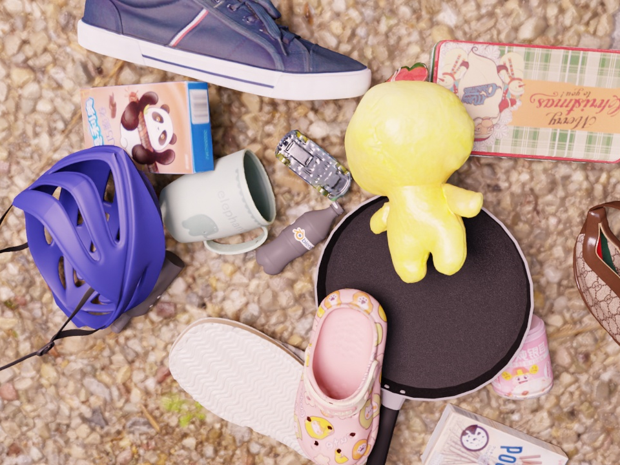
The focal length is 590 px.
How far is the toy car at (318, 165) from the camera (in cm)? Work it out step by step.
Edges: (281, 138), (347, 190)
True span ≈ 9.1 cm
Apparent span = √((347 - 281)² + (190 - 138)²) = 84 px
Distance from the camera = focal length · true span / apparent span = 590 · 9.1 / 84 = 63.9 cm
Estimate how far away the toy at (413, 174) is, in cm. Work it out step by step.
Edges: (383, 82), (422, 279)
True span ≈ 19.1 cm
Apparent span = √((422 - 383)² + (279 - 82)²) = 201 px
Distance from the camera = focal length · true span / apparent span = 590 · 19.1 / 201 = 56.1 cm
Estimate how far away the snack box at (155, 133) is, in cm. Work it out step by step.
Edges: (82, 126), (211, 126)
True span ≈ 13.0 cm
Apparent span = 211 - 82 = 129 px
Distance from the camera = focal length · true span / apparent span = 590 · 13.0 / 129 = 59.5 cm
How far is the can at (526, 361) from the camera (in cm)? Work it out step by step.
Edges: (543, 320), (497, 394)
True span ≈ 9.6 cm
Apparent span = √((543 - 497)² + (394 - 320)²) = 87 px
Distance from the camera = focal length · true span / apparent span = 590 · 9.6 / 87 = 65.1 cm
